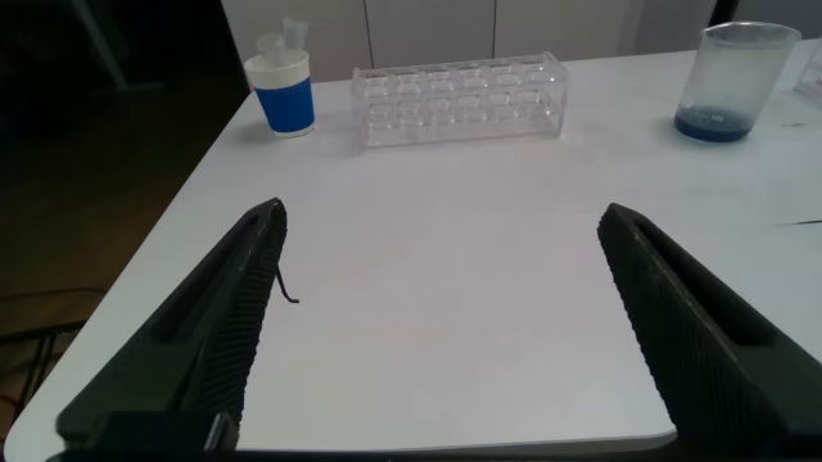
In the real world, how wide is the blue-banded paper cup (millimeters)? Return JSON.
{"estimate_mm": 61}
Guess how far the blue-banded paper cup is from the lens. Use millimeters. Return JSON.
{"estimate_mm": 487}
